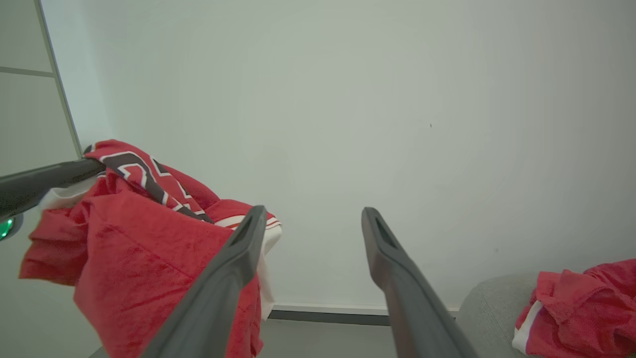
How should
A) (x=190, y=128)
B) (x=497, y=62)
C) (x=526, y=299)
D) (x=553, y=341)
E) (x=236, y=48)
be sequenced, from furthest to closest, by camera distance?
(x=190, y=128), (x=236, y=48), (x=497, y=62), (x=526, y=299), (x=553, y=341)

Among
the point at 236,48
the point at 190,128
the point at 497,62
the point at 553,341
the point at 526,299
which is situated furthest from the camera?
the point at 190,128

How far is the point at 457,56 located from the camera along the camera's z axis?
52.5cm

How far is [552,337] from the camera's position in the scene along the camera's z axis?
0.850 feet

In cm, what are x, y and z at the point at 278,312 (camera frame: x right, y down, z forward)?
(-12.9, 39.7, 84.4)

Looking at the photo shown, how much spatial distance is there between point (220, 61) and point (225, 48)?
0.035m

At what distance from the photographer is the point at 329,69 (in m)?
0.599

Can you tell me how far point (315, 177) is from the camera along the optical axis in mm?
688

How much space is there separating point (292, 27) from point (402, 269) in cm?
68.4

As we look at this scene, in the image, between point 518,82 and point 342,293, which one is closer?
point 518,82

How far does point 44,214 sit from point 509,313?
514mm

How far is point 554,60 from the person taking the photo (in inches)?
18.87

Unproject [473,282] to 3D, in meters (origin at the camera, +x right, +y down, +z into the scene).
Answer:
(0.436, 0.233, 0.659)

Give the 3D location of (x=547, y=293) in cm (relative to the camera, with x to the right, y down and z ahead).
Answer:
(28.2, 11.6, 28.2)

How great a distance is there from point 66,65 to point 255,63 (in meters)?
0.591

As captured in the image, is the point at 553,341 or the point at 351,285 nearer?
the point at 553,341

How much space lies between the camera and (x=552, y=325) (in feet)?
0.869

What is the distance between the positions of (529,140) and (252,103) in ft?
2.256

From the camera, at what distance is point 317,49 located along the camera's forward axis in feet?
1.947

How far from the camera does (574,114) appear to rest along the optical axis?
495 mm

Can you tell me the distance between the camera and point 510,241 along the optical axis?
60.4 centimetres

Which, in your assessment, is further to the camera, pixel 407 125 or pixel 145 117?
pixel 145 117

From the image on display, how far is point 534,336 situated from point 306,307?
643 millimetres
